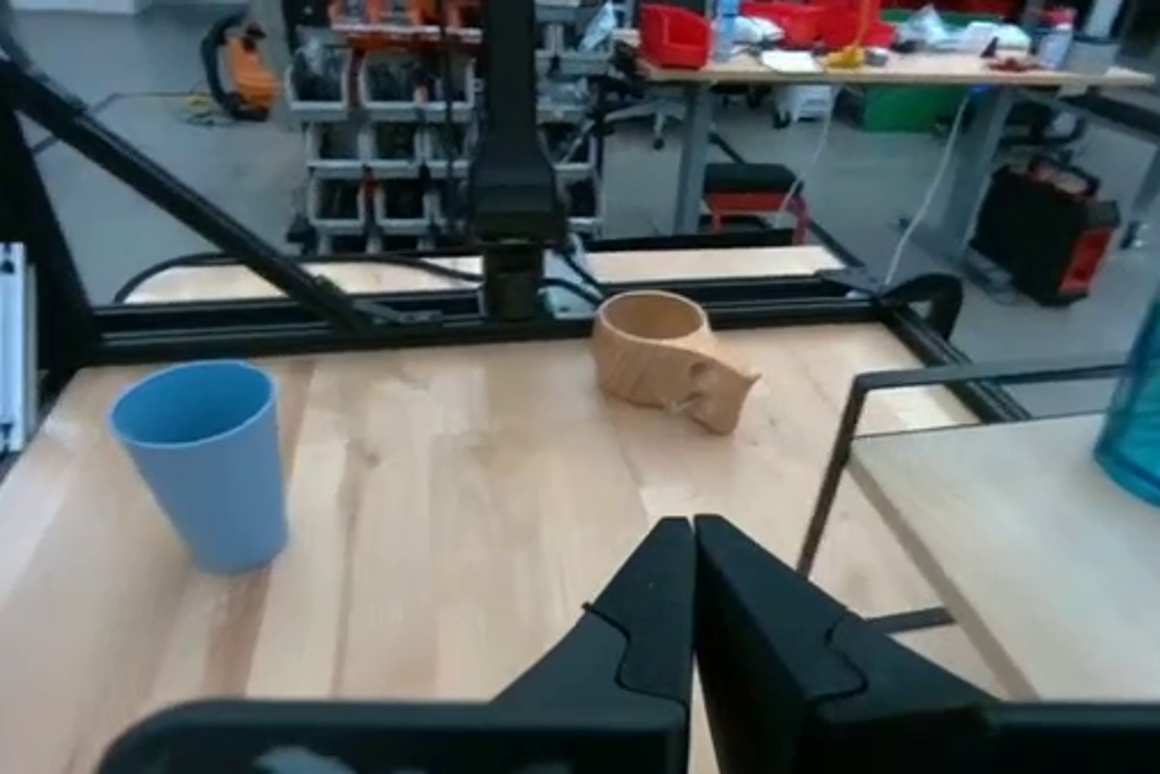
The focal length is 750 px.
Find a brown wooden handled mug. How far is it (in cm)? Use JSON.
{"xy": [670, 353], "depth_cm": 55.7}
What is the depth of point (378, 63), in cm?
200.9
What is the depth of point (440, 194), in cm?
220.8
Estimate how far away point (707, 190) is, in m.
2.684
